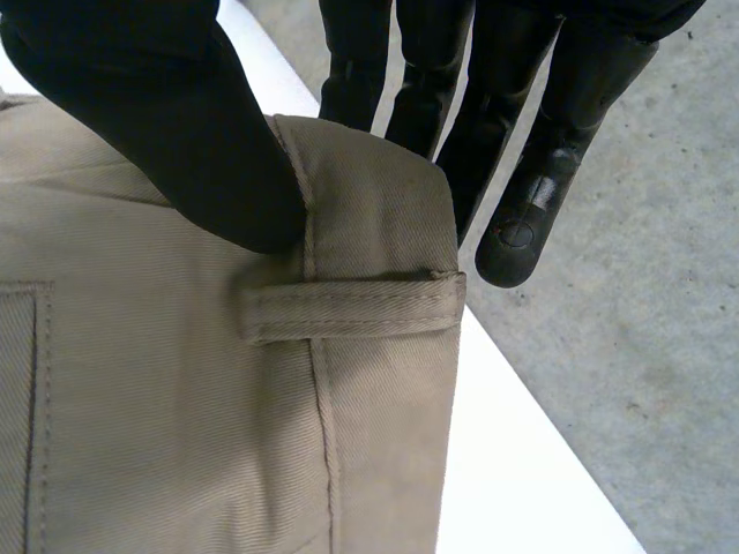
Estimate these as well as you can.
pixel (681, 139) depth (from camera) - 544 millimetres
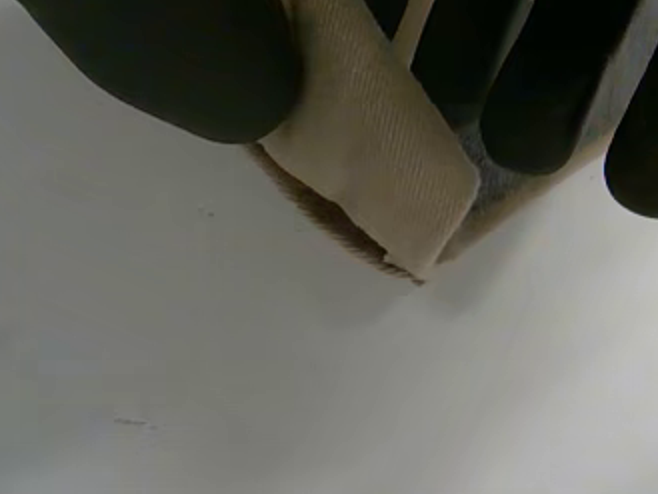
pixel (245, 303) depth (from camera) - 154 millimetres
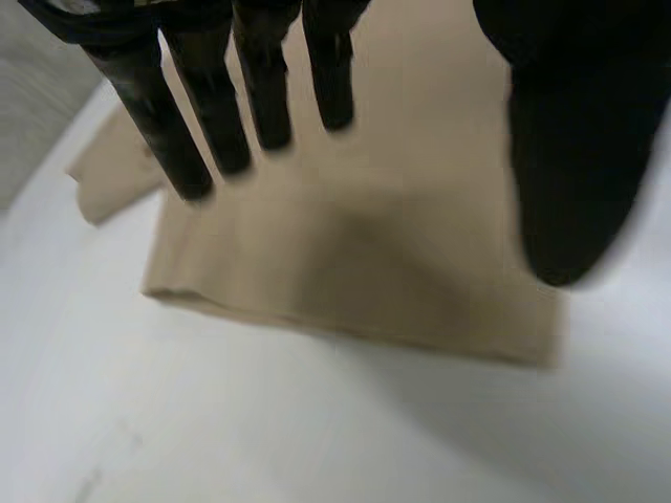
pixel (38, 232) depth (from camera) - 587 millimetres
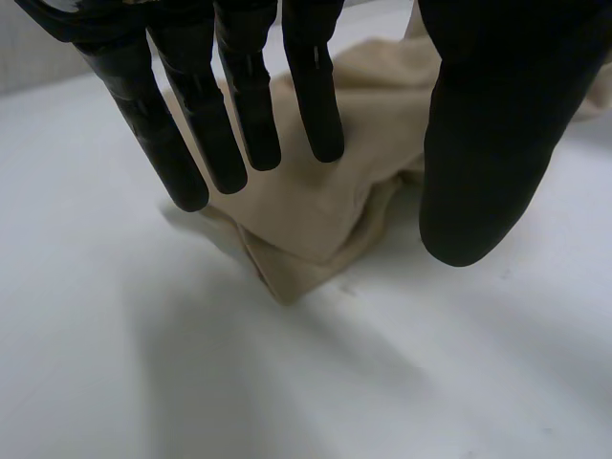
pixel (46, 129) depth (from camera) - 531 millimetres
